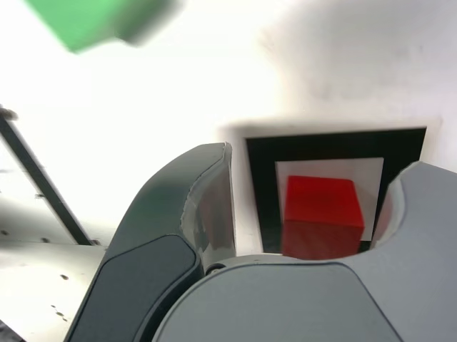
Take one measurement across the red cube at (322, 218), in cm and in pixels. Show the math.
Real size ≈ 4.1 cm
Opposite edges: (284, 216), (363, 221)
Size in pixels = √((363 − 284)² + (221 − 216)²) = 79 px
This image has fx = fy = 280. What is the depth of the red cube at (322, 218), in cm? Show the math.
Distance = focal length × real size / size in pixels = 280 × 4.1 / 79 = 14.5 cm
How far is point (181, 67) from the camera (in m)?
0.154
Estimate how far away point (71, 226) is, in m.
0.266
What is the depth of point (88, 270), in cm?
30.8
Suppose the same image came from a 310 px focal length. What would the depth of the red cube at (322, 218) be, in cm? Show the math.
Distance = focal length × real size / size in pixels = 310 × 4.1 / 79 = 16.1 cm
